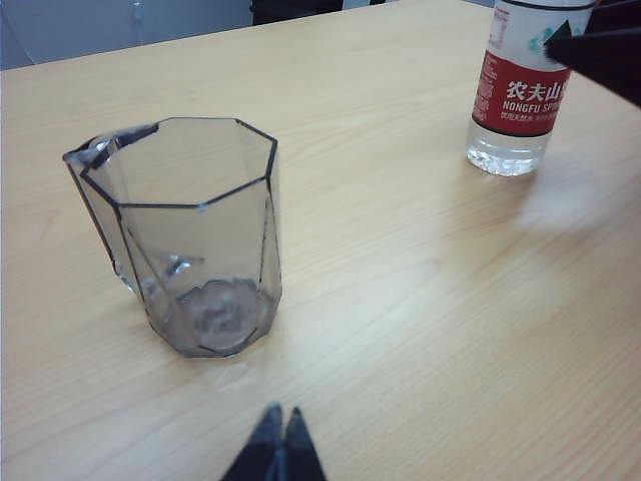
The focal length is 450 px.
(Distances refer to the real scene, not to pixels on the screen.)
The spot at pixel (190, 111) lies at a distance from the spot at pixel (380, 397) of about 375 millimetres.
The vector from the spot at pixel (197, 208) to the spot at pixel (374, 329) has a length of 129 millimetres.
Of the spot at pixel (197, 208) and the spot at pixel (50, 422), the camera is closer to the spot at pixel (197, 208).
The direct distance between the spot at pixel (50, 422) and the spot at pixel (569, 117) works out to 500 millimetres.
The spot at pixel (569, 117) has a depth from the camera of 467 millimetres.
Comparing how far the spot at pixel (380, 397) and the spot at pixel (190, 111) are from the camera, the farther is the spot at pixel (190, 111).
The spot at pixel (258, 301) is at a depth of 224 millimetres.
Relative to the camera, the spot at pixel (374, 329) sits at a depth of 255 millimetres.
